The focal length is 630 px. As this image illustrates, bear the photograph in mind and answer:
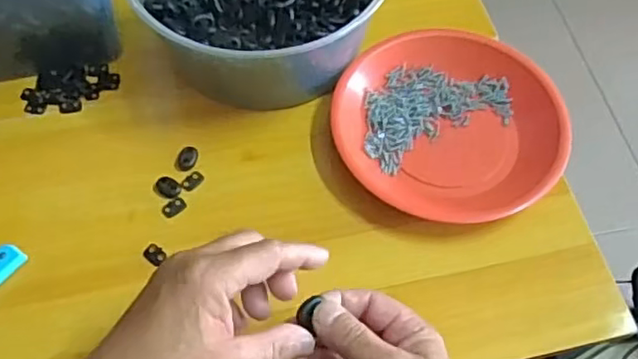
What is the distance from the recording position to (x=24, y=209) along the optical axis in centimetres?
51.7

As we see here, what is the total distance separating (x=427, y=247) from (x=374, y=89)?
149mm

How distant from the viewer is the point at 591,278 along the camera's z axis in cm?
48.4

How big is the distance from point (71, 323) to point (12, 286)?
5.8cm

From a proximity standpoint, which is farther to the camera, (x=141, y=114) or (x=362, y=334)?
(x=141, y=114)

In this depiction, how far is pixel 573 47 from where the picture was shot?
4.367ft

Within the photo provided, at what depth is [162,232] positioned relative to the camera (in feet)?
1.650

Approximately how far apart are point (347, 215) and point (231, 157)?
109 mm

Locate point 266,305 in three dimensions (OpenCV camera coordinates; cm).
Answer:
(-3.4, 8.1, 40.3)

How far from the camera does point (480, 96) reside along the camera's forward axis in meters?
0.567

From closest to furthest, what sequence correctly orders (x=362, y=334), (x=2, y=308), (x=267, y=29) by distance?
(x=362, y=334), (x=2, y=308), (x=267, y=29)

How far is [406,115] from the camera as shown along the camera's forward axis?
550 millimetres

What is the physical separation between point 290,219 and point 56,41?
0.913 feet

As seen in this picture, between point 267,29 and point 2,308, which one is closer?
point 2,308

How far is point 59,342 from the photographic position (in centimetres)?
46.3

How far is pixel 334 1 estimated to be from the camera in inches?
22.41

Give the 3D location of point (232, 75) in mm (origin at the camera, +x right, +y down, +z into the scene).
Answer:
(-68, -82, 502)

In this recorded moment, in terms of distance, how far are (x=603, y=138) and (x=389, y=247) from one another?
880 millimetres

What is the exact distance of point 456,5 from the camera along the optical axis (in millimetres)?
639

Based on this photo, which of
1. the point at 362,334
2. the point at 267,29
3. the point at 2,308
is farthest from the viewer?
the point at 267,29

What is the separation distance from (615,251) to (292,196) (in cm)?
85.9

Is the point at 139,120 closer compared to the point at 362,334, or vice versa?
the point at 362,334

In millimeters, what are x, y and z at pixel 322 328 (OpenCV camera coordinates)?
(2, 90, 376)
